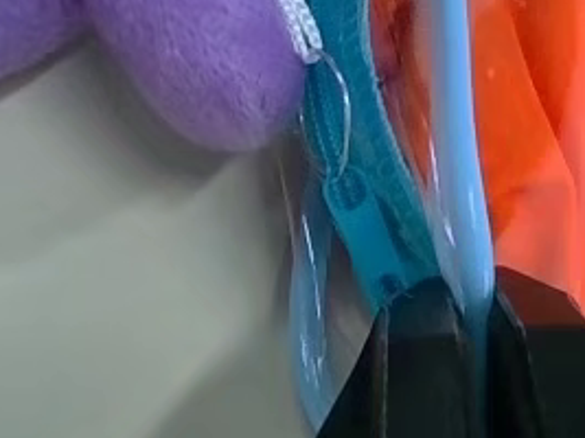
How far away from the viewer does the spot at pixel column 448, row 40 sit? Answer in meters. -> Somewhere near 0.11 meters.
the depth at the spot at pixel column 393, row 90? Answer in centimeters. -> 12 centimeters, roughly.
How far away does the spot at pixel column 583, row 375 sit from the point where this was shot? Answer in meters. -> The spot at pixel column 583, row 375 sits about 0.07 meters away.
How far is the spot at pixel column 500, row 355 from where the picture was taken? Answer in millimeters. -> Depth: 76 millimeters.
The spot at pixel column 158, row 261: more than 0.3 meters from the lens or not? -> no
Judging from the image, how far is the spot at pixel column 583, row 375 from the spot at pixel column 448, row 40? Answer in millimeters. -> approx 55 millimeters
